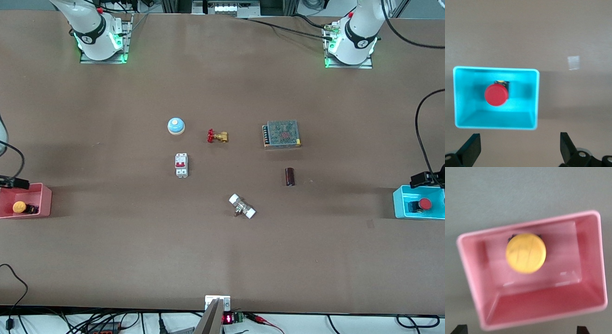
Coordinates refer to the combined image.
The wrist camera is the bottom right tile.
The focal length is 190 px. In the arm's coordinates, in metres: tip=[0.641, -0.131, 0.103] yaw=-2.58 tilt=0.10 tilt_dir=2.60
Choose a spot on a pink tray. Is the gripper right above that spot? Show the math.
Pink tray: pixel (595, 268)
Going straight down, the gripper lands at: (524, 288)
Gap right in the picture ≈ 0.085 m
Gap up in the picture ≈ 0.040 m
Picture right, in the arm's axes = (cos(yaw), sin(yaw)) = (cos(-2.58), sin(-2.58)) = (-0.846, -0.533)
Picture up, in the arm's axes = (-sin(yaw), cos(yaw)) = (0.533, -0.846)
Move = gap right × picture right + gap up × picture up = 0.085 × (-0.846, -0.533) + 0.040 × (0.533, -0.846) = (-0.051, -0.079) m
Target = tip + move = (0.641, -0.131) + (-0.051, -0.079) = (0.590, -0.210) m
Distance to move = √((-0.051)² + (-0.079)²) = 0.094 m
Lined up (within 0.02 m)? 0.094 ≥ 0.02, so no
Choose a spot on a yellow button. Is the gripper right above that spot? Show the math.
Yellow button: pixel (526, 253)
Going straight down, the gripper lands at: (524, 288)
Gap right in the picture ≈ 0.004 m
Gap up in the picture ≈ 0.065 m
Picture right, in the arm's axes = (cos(yaw), sin(yaw)) = (cos(-2.58), sin(-2.58)) = (-0.846, -0.533)
Picture up, in the arm's axes = (-sin(yaw), cos(yaw)) = (0.533, -0.846)
Move = gap right × picture right + gap up × picture up = 0.004 × (-0.846, -0.533) + 0.065 × (0.533, -0.846) = (0.031, -0.057) m
Target = tip + move = (0.641, -0.131) + (0.031, -0.057) = (0.672, -0.188) m
Distance to move = √(0.031² + (-0.057)²) = 0.065 m
Lined up (within 0.02 m)? 0.065 ≥ 0.02, so no
